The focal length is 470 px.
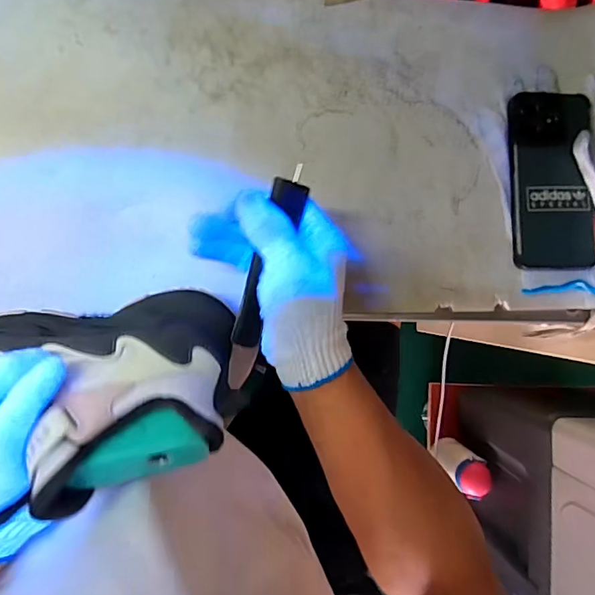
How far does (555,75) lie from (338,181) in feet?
0.786

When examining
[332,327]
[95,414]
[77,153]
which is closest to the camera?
[95,414]

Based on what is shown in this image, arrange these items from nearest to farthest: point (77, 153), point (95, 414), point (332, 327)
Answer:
point (95, 414) < point (332, 327) < point (77, 153)

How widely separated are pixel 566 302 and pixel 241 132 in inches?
13.89

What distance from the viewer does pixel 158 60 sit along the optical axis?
0.405 m

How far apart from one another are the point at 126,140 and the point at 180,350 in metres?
0.192

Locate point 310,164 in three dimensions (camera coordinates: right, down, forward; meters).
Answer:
(0.012, -0.119, 0.415)

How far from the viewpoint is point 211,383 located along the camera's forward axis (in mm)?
341

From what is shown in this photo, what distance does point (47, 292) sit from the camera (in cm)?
39.7

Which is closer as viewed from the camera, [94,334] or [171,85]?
[94,334]

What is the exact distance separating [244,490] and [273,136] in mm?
349

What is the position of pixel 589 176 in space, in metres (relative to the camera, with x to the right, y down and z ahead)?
(0.265, -0.110, 0.402)

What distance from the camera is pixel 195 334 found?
356 mm

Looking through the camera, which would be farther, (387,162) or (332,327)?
(387,162)

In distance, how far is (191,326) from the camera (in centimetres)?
36.0

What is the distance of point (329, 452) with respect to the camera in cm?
37.9

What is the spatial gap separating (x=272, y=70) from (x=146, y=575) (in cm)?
38.1

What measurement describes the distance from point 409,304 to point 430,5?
0.922 ft

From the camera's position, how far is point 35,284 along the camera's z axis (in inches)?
15.56

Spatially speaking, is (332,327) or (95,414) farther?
(332,327)

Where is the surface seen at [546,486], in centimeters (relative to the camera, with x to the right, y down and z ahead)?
(38.4, 29.0, 70.9)

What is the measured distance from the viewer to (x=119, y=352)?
13.54 inches

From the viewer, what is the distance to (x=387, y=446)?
0.361 meters
